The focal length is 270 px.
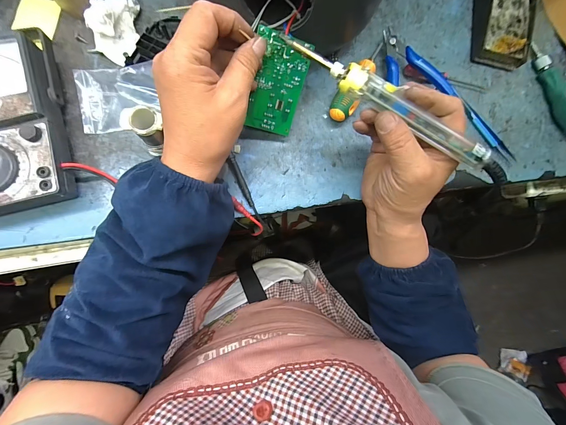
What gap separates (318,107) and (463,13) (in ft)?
0.86

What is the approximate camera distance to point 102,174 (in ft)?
0.95

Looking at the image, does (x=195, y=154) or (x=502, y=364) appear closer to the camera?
(x=195, y=154)

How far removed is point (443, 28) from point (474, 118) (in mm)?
136

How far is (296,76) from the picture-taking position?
288mm

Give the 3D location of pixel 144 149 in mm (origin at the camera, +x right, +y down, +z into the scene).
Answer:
(-161, -73, 309)

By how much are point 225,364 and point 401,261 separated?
8.69 inches

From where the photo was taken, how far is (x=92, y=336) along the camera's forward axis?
0.24m

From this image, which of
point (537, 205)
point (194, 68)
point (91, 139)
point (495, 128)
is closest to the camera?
point (194, 68)

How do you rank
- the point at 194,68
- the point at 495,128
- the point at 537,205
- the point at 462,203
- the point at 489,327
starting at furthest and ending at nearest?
the point at 489,327 → the point at 462,203 → the point at 537,205 → the point at 495,128 → the point at 194,68

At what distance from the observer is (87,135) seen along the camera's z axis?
0.988 feet

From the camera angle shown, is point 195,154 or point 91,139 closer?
point 195,154

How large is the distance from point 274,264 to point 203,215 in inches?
12.81

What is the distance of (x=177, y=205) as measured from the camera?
221 mm

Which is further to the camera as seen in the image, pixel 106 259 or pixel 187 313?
pixel 187 313

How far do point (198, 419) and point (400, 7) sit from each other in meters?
0.53

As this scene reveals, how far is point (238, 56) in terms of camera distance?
0.734ft

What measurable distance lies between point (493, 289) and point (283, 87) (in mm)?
1480

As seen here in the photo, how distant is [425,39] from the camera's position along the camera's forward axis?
14.52 inches

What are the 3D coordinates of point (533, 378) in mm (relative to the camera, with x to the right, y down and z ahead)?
(1113, 735, 1177)

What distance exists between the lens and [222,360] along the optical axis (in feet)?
0.88

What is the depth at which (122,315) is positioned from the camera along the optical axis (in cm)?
24.3

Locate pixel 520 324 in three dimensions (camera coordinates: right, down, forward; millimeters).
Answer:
(1123, 526, 1253)
